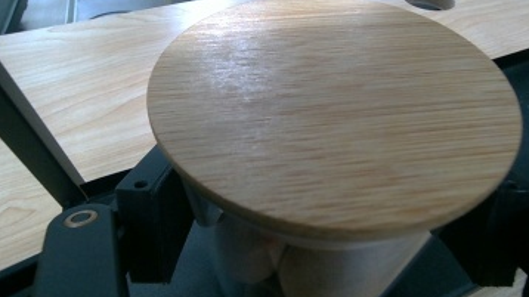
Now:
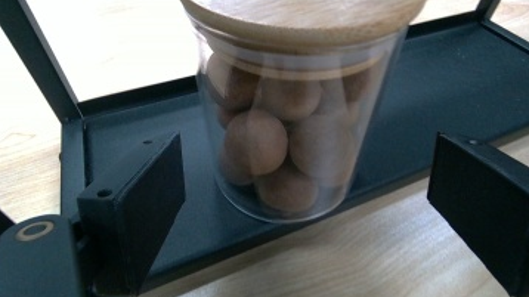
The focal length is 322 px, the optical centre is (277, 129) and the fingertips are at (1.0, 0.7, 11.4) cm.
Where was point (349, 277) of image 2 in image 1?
out of view
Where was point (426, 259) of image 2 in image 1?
out of view
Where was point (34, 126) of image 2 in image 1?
[35, 199]
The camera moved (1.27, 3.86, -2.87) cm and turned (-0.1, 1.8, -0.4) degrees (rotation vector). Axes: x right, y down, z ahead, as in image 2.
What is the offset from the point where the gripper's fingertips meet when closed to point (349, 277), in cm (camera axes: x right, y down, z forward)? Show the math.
Same point in image 1: out of view, so can't triangulate
Depth by eye ≈ 14.3 cm
Right of the camera = (x − centre x) × depth / focal length = (349 − 277) × 14.3 / 322 = 3.2 cm
Down from the camera = (y − centre y) × depth / focal length = (277 − 129) × 14.3 / 322 = 6.6 cm
Offset = (right, down, depth) − fingertips = (3.2, 6.6, 14.3) − (1.0, 0.7, 11.4) = (2.2, 5.9, 2.9) cm
Would the fingertips close on that exact spot? no
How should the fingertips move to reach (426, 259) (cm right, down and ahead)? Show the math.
Same point in image 1: out of view, so can't triangulate
Depth by eye ≈ 14.9 cm
Right of the camera = (x − centre x) × depth / focal length = (426 − 277) × 14.9 / 322 = 6.9 cm
Down from the camera = (y − centre y) × depth / focal length = (259 − 129) × 14.9 / 322 = 6.0 cm
Offset = (right, down, depth) − fingertips = (6.9, 6.0, 14.9) − (1.0, 0.7, 11.4) = (5.9, 5.3, 3.5) cm
Would the fingertips close on that exact spot? no
